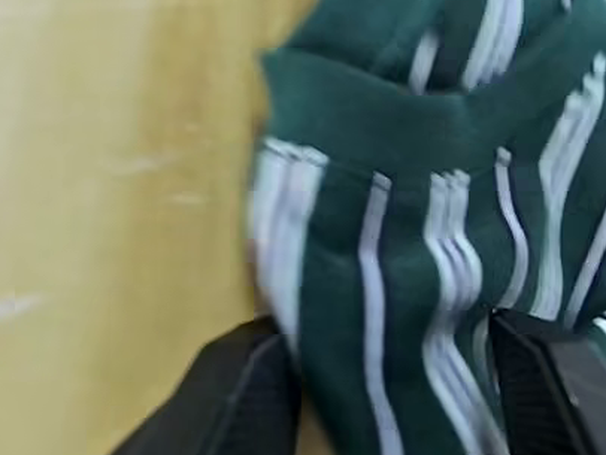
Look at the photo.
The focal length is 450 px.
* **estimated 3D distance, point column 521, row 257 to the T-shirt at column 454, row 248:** 22 millimeters.
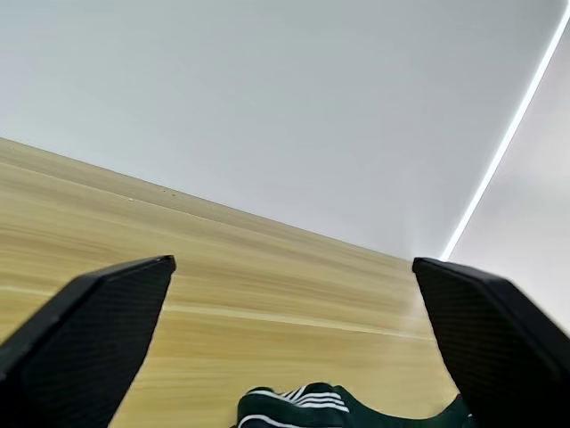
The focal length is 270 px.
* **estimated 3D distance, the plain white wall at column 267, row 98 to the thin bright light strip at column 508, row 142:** 759 millimeters.
